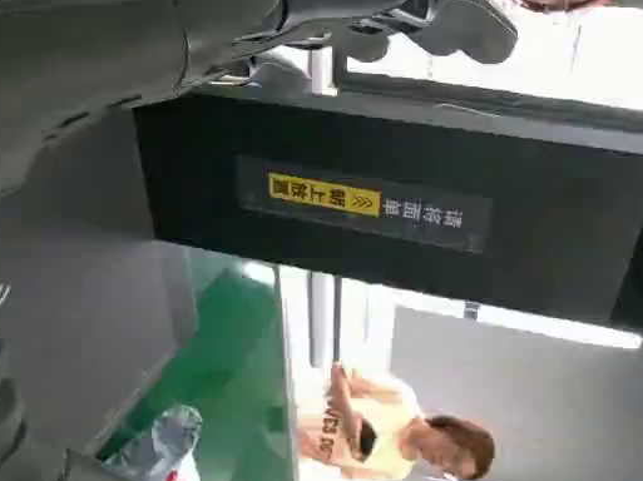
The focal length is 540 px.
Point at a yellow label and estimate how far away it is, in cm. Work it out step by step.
Position in the image: (296, 189)
Edges: (268, 185), (380, 204)
Span in pixels = √((380 - 268)² + (204 - 185)²) = 114 px
Physical span ≈ 9.1 cm
Depth = focal length × physical span / span in pixels = 540 × 9.1 / 114 = 43.1 cm
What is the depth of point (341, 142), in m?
0.391
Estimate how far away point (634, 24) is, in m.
2.008
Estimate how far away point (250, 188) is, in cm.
43.0
